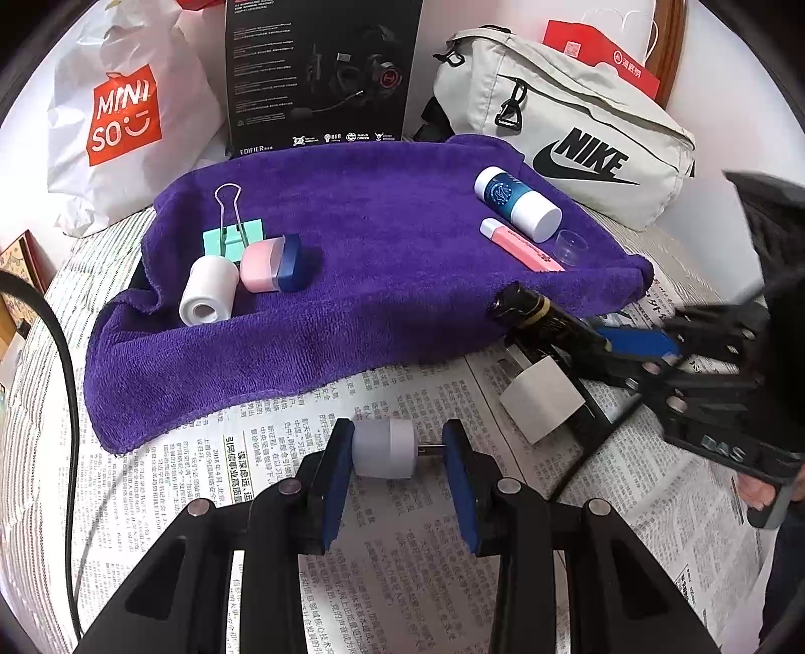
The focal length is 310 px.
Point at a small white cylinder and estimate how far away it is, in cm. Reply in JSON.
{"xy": [385, 448], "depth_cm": 10.3}
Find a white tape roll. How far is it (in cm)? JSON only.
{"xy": [209, 292], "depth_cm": 12.7}
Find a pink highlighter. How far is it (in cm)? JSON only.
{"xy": [521, 244], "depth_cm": 19.7}
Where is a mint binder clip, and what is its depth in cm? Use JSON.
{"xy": [234, 237], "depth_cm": 16.6}
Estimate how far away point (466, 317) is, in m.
0.14
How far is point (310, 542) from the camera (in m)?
0.06
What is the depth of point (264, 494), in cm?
7.1
